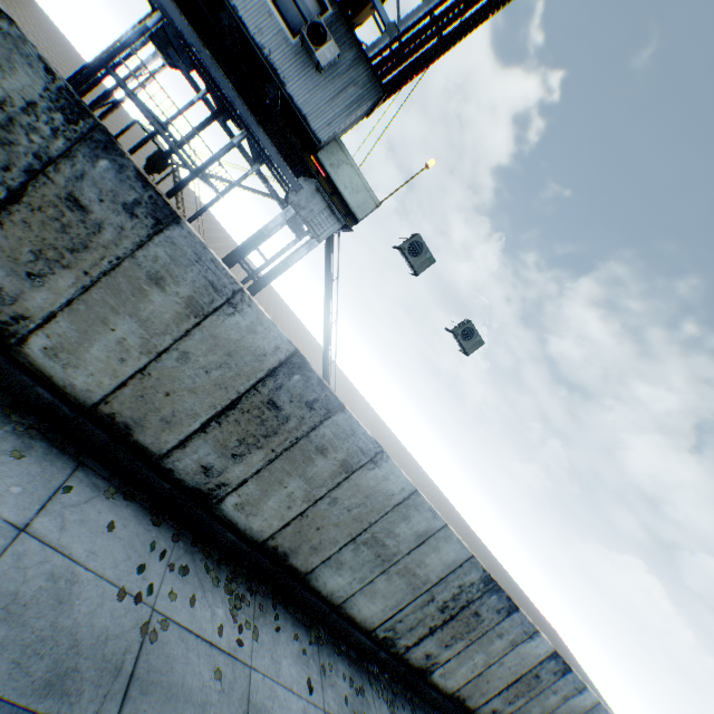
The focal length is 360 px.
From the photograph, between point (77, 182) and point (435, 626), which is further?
point (435, 626)

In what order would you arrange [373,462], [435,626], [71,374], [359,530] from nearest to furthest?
[71,374]
[373,462]
[359,530]
[435,626]

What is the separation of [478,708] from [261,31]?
17.2 metres

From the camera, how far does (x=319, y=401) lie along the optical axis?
5949 mm

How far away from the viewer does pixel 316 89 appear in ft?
24.9

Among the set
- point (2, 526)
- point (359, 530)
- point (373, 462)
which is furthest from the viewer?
point (359, 530)

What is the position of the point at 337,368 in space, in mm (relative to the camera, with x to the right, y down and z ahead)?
(-2640, 1584, 48281)

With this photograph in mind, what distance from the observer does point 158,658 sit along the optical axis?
436 centimetres

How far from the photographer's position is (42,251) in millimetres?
4516

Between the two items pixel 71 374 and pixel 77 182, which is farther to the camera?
pixel 71 374

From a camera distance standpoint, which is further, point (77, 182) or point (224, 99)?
point (224, 99)

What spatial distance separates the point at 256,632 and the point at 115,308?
5546 millimetres

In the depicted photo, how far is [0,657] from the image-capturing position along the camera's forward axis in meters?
3.22

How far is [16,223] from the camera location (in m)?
4.37

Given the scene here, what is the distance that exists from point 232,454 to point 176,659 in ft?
8.65

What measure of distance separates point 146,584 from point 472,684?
9.26 metres

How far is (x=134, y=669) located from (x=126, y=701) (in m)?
0.29

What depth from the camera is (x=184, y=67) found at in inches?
602

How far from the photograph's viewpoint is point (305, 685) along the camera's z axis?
6.09 meters

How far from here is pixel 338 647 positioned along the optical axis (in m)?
7.58

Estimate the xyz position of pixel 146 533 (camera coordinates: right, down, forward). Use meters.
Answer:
(-3.17, 2.67, 5.38)

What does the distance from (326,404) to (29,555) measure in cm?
396

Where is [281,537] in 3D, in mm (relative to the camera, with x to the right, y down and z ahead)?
(-1403, 3357, 6652)
